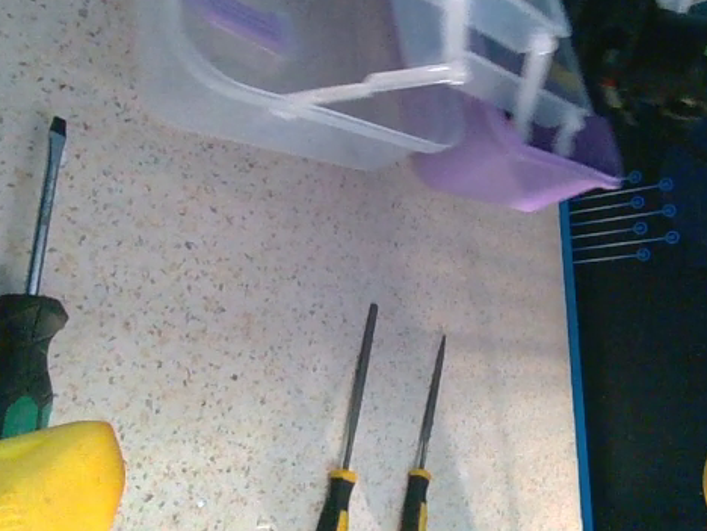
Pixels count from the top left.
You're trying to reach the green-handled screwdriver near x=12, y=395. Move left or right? From what I can see, left.
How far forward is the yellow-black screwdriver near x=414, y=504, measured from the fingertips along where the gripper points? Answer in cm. Roughly 21.5 cm.
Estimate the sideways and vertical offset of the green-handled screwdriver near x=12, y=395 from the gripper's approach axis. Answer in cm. Move 13.9 cm left and 6.7 cm down.
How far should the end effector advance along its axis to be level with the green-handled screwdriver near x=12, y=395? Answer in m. 0.086 m along the approach axis.
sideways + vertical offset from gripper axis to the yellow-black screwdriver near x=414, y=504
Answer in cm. Shift 0.3 cm right and 27.9 cm down.
